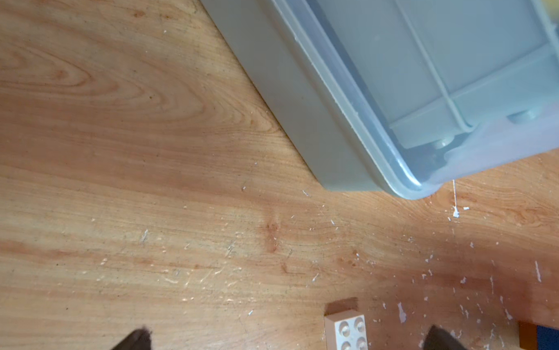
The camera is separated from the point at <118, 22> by 9.3 inches.
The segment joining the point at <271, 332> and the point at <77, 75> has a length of 9.8 inches.
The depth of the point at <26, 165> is 7.7 inches.
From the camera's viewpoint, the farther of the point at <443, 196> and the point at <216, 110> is the point at <443, 196>.
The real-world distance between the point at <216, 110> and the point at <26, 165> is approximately 5.5 inches.
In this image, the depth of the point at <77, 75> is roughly 8.5 inches.
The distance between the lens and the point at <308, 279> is 10.0 inches.
